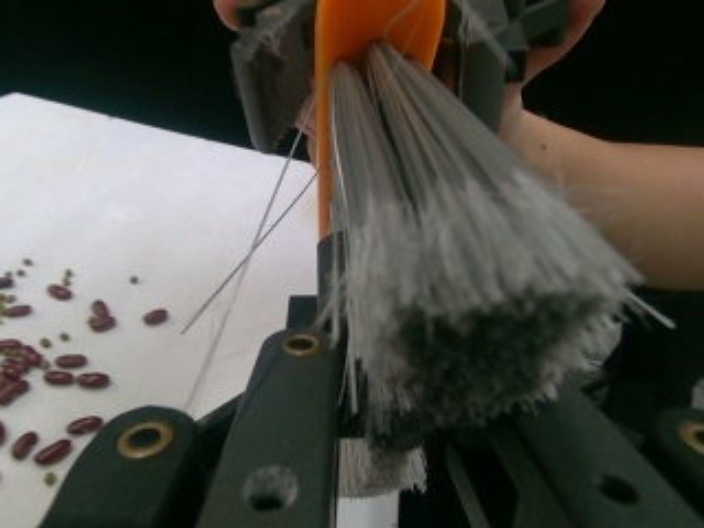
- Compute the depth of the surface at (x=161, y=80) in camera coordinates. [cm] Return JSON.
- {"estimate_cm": 94.9}
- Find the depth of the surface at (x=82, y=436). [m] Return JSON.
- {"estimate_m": 0.226}
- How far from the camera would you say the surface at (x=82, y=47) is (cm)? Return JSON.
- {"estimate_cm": 96.6}
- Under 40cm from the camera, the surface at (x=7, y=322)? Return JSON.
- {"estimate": true}
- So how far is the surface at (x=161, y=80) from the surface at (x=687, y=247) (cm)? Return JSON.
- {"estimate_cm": 94.5}
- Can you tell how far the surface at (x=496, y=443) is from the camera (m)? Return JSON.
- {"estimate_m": 0.065}
